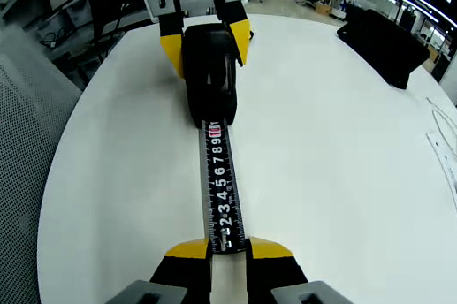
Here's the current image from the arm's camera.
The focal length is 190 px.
A grasp on the tape measure located at (227,237) requires a jaw opening of about 0.022 m.
Looking through the camera, the tape measure located at (227,237) is about 0.118 m away.
